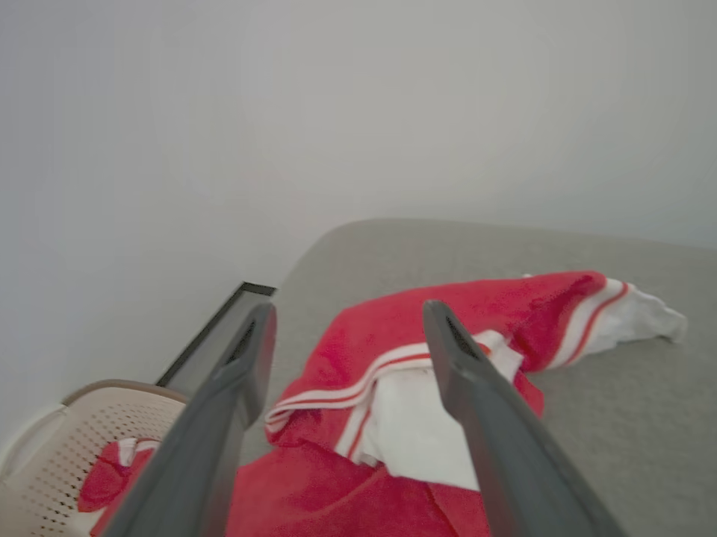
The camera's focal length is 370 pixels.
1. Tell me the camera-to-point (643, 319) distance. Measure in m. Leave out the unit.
0.237
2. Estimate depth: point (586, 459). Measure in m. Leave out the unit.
0.219
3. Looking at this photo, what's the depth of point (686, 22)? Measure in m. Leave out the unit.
0.358
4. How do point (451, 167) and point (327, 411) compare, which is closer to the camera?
point (327, 411)
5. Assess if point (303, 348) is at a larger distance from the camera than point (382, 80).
no
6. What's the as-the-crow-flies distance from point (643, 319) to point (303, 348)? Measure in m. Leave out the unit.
0.242
